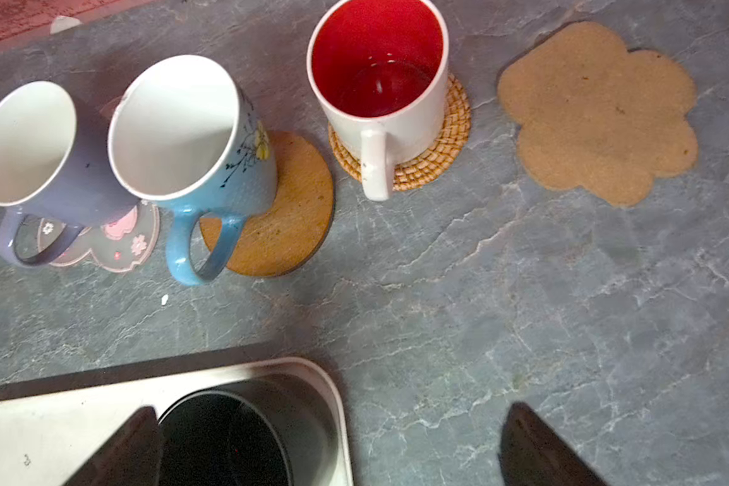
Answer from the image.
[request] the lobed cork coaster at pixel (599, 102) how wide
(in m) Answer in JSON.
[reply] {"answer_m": 0.119}
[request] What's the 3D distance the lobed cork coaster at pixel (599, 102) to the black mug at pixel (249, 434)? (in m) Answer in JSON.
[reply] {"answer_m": 0.317}
